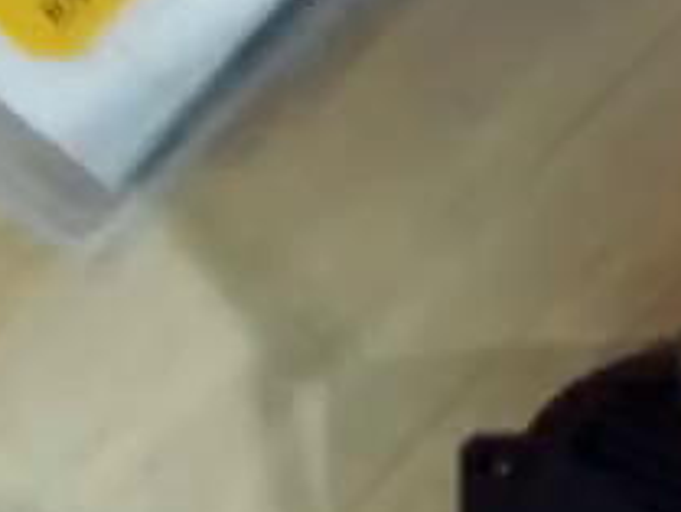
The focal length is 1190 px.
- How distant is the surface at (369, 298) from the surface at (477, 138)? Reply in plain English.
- roughly 3.2 cm
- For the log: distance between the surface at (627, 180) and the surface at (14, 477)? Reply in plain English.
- approx 11.7 cm
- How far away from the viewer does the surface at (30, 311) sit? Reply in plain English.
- Roughly 20.1 cm.
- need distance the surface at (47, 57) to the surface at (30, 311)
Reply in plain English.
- 6.2 cm or so.
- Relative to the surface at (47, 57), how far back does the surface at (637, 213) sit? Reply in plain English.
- Around 4.3 cm, I think.
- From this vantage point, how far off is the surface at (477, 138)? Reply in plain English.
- Looks like 19.0 cm.
